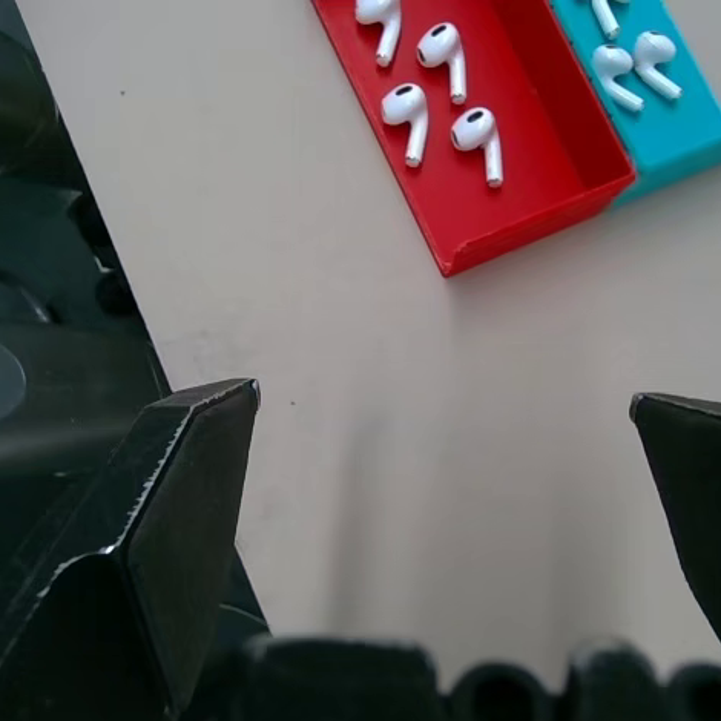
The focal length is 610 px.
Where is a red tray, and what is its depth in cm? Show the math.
Position in the image: (565, 161)
Endpoints: (381, 142), (571, 51)
Size in pixels = sqrt((571 - 381)^2 + (142 - 51)^2) = 211 px
Physical size: about 7.6 cm
Distance from the camera = focal length * physical size / size in pixels = 610 * 7.6 / 211 = 22.0 cm
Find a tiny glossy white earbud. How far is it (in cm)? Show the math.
Position in the image: (654, 49)
Endpoints: (652, 33), (660, 94)
Size in pixels = sqrt((660 - 652)^2 + (94 - 33)^2) = 62 px
Physical size: about 2.3 cm
Distance from the camera = focal length * physical size / size in pixels = 610 * 2.3 / 62 = 22.6 cm
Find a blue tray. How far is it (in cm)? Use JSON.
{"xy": [654, 141], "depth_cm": 23.7}
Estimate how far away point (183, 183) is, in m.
0.23
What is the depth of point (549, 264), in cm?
23.1
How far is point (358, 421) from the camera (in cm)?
21.4
